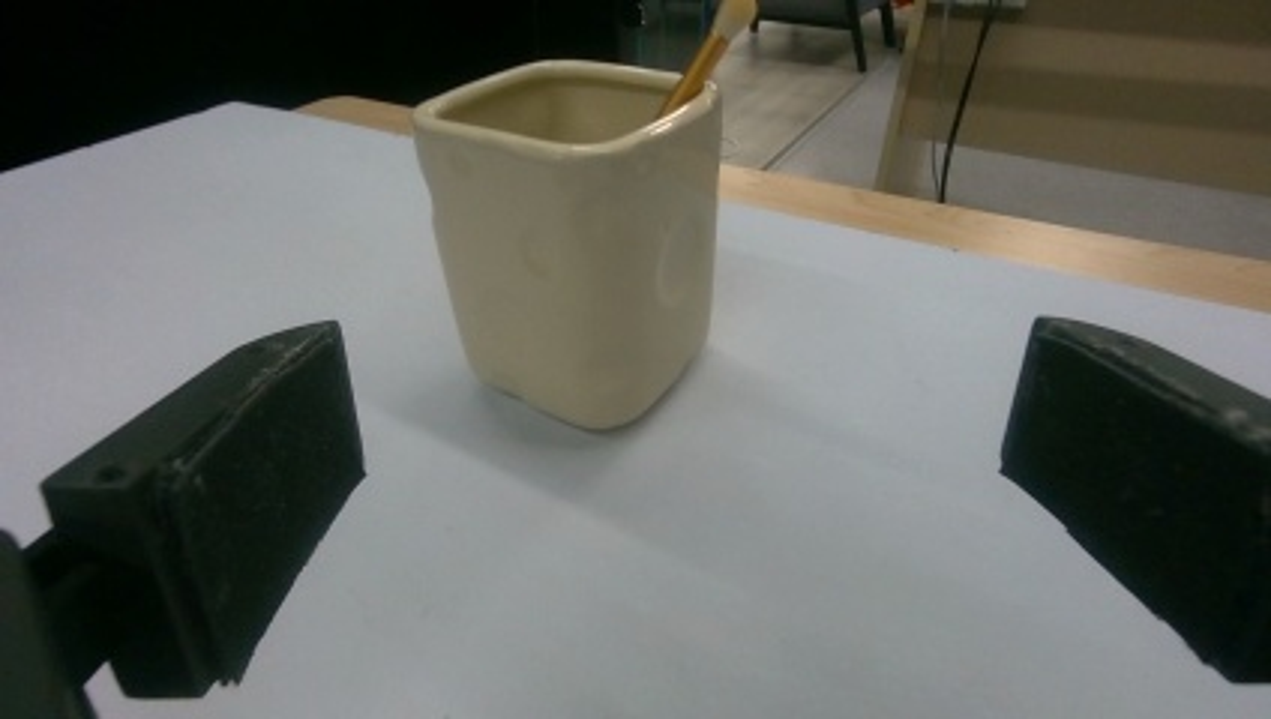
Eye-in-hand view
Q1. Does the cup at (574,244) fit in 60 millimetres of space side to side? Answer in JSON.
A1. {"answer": false}

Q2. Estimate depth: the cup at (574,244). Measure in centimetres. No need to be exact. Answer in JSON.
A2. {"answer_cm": 19}

